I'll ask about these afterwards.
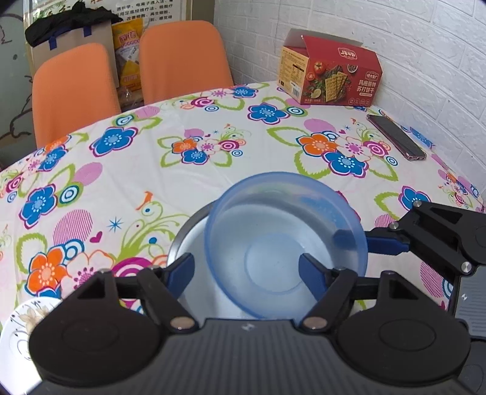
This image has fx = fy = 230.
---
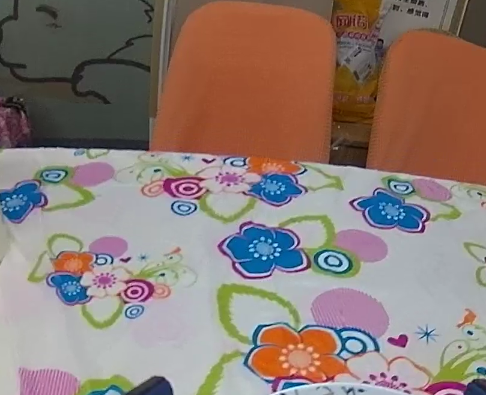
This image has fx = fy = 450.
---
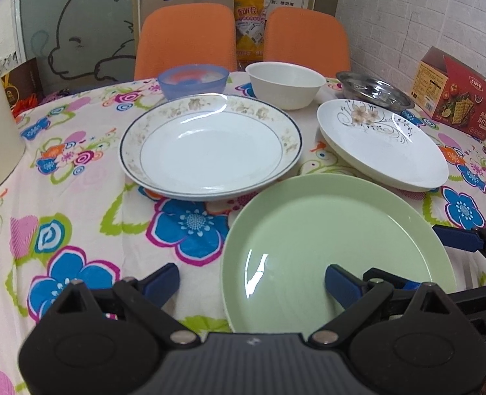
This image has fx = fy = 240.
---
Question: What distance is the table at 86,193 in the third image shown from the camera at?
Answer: It's about 203mm away.

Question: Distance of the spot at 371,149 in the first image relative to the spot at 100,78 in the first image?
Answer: I'd say 844mm.

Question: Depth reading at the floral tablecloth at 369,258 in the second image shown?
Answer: About 408mm from the camera.

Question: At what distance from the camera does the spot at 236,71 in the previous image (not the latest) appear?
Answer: It's about 934mm away.

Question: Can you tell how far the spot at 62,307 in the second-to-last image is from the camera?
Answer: Looks like 326mm.

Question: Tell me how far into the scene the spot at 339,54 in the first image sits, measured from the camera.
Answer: It's 390mm away.

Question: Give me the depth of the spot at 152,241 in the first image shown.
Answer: It's roughly 217mm from the lens.

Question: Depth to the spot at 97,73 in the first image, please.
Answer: 559mm from the camera.

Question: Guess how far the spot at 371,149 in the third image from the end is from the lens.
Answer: Approximately 371mm.

